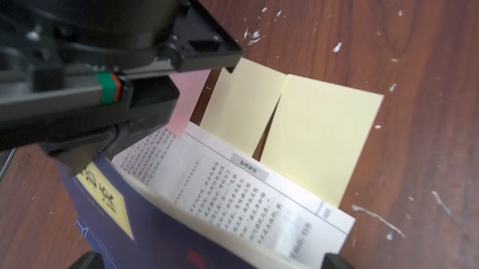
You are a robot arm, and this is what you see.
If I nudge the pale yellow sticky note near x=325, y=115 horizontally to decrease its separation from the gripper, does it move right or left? Left
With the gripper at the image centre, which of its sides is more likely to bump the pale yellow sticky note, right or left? Right
